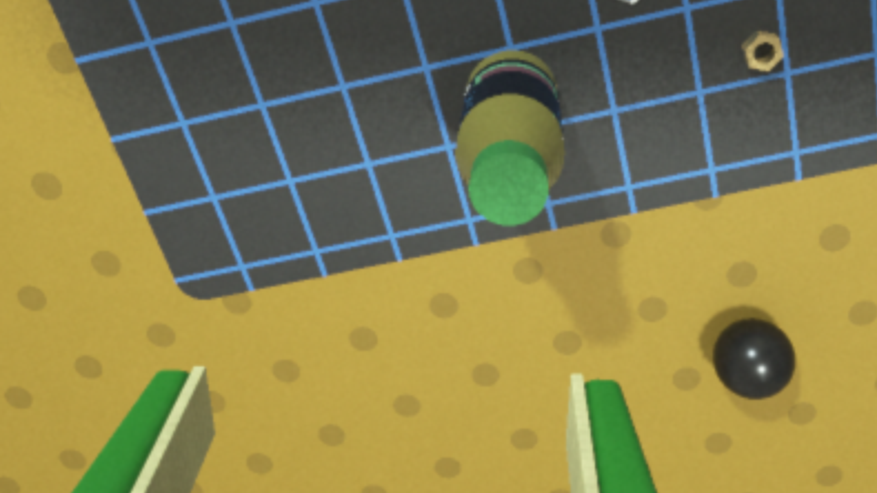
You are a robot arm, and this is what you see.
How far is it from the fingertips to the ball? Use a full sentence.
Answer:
Right now, the ball is 34.4 cm from the gripper tips.
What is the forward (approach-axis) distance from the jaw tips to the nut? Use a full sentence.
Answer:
Projected onto the approach axis, the distance from the fingertips to the nut comes to 29.0 cm.
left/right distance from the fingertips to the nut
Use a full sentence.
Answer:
The horizontal offset in the image from the tool tip to the nut is 14.6 cm right.
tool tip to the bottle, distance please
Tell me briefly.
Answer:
The bottle lies roughly 20.7 cm from the fingertips.
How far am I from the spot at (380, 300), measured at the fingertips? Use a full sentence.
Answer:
The distance separating the spot at (380, 300) from the fingertips is 34.7 cm.
